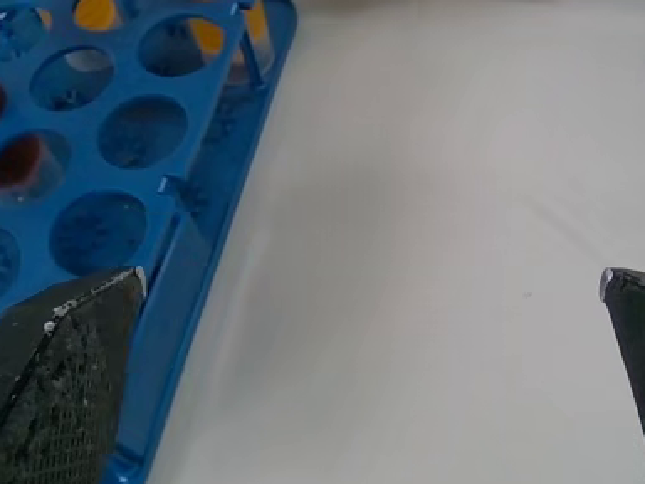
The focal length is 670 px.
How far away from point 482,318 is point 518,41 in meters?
0.12

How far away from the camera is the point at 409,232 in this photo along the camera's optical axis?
0.23 meters

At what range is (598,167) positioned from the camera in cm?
22.9

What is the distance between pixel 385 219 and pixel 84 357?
0.16 m

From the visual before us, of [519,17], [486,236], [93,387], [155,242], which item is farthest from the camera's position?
[519,17]

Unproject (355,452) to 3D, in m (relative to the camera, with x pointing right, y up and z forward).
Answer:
(0.010, -0.061, 0.193)

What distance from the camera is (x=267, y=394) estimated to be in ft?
0.68

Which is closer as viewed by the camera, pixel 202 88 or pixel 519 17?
pixel 202 88

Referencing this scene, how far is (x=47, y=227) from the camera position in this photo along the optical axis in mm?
180

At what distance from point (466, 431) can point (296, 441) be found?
5.0 cm

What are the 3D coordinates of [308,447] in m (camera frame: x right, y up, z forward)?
(-0.004, -0.061, 0.196)

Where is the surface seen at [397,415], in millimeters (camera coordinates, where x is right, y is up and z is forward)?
(22, -52, 197)

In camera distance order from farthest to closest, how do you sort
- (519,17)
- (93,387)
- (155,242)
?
(519,17) > (155,242) > (93,387)

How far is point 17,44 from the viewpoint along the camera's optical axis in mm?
242

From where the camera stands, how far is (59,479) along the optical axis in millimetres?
70

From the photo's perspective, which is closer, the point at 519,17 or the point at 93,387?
the point at 93,387

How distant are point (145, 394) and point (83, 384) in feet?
0.40

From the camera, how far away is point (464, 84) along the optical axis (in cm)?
25.5

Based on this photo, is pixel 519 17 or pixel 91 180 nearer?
pixel 91 180

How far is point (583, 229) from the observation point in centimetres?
21.8

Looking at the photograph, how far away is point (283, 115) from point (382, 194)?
5.5 cm

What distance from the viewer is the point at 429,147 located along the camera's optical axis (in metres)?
0.24

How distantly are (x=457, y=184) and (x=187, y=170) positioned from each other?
97 millimetres
